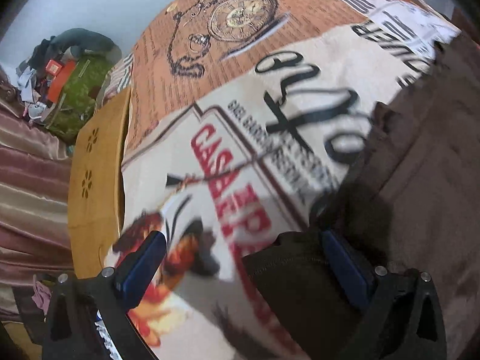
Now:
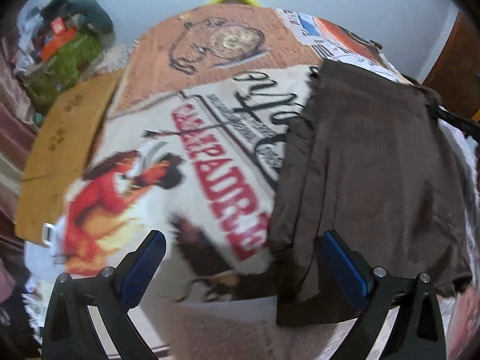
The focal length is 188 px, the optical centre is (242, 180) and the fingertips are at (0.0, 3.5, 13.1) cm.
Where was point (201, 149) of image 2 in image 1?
[237, 215]
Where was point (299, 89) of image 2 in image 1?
[356, 79]
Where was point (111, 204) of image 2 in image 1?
[148, 292]
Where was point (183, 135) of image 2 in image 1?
[212, 184]
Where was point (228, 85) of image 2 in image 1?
[251, 83]
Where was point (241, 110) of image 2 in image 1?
[279, 128]
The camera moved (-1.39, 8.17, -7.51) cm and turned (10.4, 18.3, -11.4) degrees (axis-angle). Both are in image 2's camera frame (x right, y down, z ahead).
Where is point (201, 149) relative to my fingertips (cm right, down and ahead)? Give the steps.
Match in image 1: (237, 215)
Lens distortion: small
Without the rotation = (237, 215) rotated by (-10.4, -18.3, 11.4) degrees = (161, 248)
Disparity in y = 248 - 149 = 99 px
Pixels from centre = 248 - 180 = 68 px
Depth = (focal length * move down - pixels from centre * move ahead) / disparity = (188 * 8.17 - 68 * (-7.51)) / 99 = (1535.96 - (-510.68)) / 99 = 2046.64 / 99 = 20.7 cm
Right of the camera: about -4.7 cm
Down from the camera: about -3.5 cm
From the fingertips = (right, down, depth) - fingertips = (-4.7, -3.5, 20.7) - (0.0, 3.5, 13.1) = (-4.7, -7.0, 7.6) cm
Is that point where the fingertips would close? no
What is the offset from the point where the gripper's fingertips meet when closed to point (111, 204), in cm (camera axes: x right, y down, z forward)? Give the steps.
Match in image 1: (148, 292)
Lens distortion: too large to triangulate
Depth by eye: about 15.9 cm
Right of the camera: about -13.6 cm
Down from the camera: about 2.5 cm
From the fingertips = (right, down, depth) - fingertips = (-13.6, 2.5, 15.9) - (0.0, 3.5, 13.1) = (-13.6, -1.0, 2.8) cm
Is that point where the fingertips would close? no
